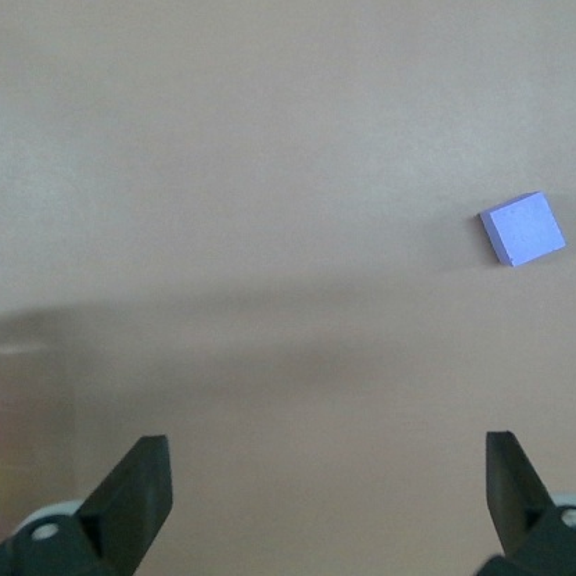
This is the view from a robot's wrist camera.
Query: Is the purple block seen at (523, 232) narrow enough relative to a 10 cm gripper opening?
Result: yes
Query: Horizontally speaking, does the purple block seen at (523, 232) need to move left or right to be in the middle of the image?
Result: left
